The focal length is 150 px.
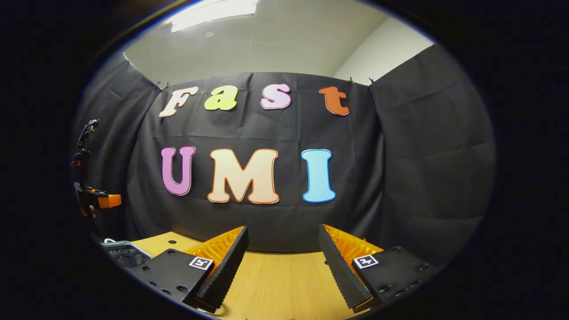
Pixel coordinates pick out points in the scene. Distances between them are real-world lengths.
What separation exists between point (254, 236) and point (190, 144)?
26.06 inches

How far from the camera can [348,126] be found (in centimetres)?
78.2

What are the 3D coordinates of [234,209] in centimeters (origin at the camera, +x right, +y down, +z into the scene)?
(-24.7, 25.6, 63.7)

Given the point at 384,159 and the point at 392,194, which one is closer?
the point at 392,194

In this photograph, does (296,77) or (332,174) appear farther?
(296,77)

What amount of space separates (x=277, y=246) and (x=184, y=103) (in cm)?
117.1

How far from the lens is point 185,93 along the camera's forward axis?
0.74 meters

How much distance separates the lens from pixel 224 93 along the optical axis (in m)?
0.76

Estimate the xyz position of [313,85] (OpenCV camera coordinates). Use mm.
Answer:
(193, -607, 823)

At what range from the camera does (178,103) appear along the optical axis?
71.7 centimetres

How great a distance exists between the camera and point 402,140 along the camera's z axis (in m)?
0.62

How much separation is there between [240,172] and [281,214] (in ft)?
1.00

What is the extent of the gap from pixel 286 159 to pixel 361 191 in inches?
18.79

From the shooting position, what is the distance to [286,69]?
1.67m

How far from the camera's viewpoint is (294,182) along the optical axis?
693 mm

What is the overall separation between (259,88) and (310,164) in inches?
24.76

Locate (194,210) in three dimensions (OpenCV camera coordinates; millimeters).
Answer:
(-481, 282, 607)

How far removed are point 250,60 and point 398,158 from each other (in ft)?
6.90

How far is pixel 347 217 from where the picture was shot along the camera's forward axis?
69.1cm

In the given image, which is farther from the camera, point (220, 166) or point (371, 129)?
point (371, 129)

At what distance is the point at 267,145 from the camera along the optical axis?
2.357 ft
